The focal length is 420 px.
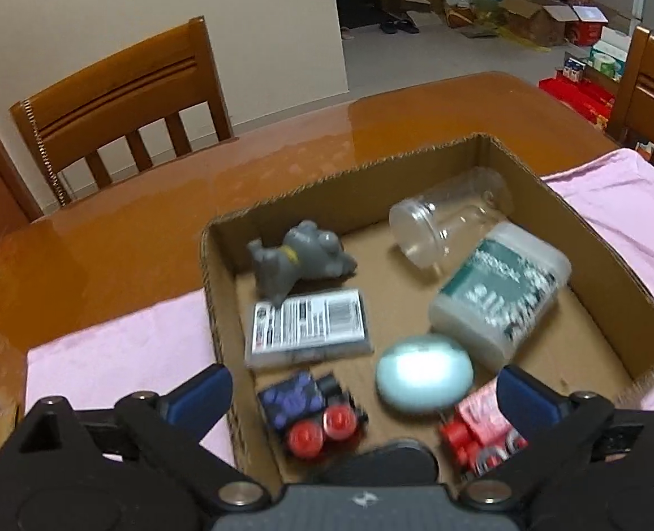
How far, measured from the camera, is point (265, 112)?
206.2 cm

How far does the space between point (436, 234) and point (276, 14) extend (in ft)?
6.052

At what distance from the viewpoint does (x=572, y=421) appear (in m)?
0.078

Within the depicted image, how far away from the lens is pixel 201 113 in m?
1.963

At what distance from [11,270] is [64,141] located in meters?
0.294

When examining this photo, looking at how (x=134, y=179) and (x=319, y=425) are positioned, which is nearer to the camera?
(x=319, y=425)

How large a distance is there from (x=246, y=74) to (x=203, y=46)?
4.421ft

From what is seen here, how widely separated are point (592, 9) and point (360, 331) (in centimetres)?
359.1

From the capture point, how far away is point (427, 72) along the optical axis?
7.620 ft

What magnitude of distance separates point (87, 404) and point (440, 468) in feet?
0.927

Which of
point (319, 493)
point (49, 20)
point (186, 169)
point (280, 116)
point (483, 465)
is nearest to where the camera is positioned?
point (319, 493)

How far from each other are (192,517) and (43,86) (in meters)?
2.158

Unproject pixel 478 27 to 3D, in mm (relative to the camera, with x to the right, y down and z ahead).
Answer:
(1166, -1903, 2812)

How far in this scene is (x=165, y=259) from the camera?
1.324ft

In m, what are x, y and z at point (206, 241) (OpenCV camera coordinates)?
(-0.089, -0.018, 0.303)

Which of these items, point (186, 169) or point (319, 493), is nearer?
point (319, 493)

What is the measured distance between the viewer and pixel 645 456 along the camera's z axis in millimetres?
55

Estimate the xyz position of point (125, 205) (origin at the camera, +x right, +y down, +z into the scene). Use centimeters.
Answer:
(-25.5, -7.5, 48.6)

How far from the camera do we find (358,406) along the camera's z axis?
0.779 feet

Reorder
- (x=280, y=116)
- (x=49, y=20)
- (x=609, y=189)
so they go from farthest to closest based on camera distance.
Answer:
(x=280, y=116) → (x=49, y=20) → (x=609, y=189)

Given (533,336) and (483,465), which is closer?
(483,465)

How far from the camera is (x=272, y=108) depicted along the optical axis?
206.0cm

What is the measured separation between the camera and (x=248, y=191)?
0.457m
